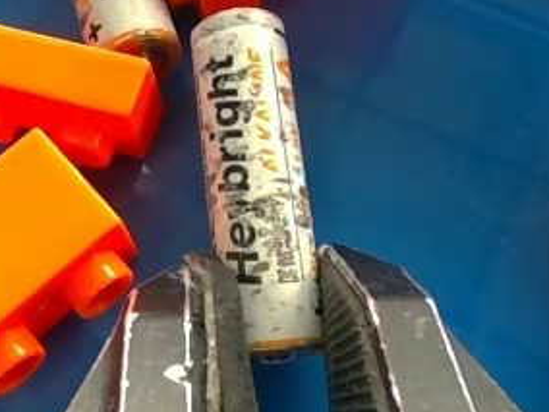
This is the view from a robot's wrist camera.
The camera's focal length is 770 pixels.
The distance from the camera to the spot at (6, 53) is 11 cm.
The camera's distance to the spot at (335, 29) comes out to 12 cm.
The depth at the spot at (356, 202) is 12 cm.
